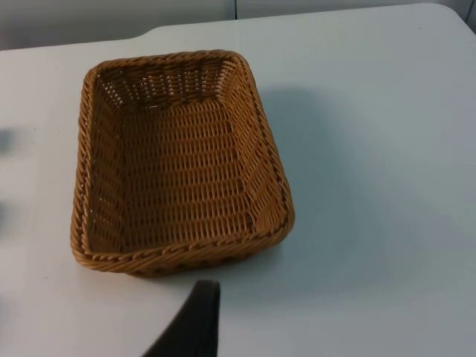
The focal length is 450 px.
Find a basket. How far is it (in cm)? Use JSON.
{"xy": [182, 187], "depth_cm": 50.8}
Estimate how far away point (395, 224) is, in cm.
47.3
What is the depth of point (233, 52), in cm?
56.7
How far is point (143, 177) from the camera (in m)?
0.52
